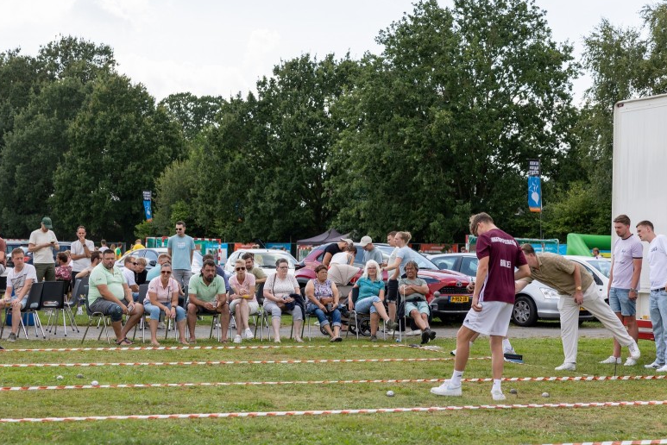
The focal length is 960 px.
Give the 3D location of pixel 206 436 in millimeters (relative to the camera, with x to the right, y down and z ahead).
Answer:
(-896, 1515, 6789)

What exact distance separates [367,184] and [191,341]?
1180 inches

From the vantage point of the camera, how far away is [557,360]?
12.9 m

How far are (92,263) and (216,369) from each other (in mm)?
7861

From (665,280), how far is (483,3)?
3232cm

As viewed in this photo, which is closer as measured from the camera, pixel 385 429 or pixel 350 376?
pixel 385 429

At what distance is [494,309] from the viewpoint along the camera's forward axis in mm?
9320

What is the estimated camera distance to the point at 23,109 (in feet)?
232

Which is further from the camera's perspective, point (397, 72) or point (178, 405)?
point (397, 72)

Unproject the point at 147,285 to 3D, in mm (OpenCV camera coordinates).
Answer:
(-3011, 1029, 15592)

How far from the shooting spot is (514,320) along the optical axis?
20952 mm

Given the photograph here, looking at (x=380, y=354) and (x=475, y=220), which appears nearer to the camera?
(x=475, y=220)

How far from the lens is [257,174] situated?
5809 centimetres

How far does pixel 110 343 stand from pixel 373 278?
4.58m

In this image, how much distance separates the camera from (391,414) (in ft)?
26.2

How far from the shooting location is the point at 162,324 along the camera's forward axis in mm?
19055

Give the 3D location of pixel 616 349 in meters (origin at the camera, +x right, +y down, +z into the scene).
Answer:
(3.62, 1.63, 12.28)

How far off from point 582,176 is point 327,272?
29890 millimetres

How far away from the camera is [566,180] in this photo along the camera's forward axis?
43607 mm

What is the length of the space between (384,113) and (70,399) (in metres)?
35.2

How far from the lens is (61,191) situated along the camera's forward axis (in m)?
65.7

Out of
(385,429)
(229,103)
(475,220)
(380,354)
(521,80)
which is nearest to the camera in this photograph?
(385,429)

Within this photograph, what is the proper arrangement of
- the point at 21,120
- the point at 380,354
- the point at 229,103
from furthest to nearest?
the point at 21,120 → the point at 229,103 → the point at 380,354
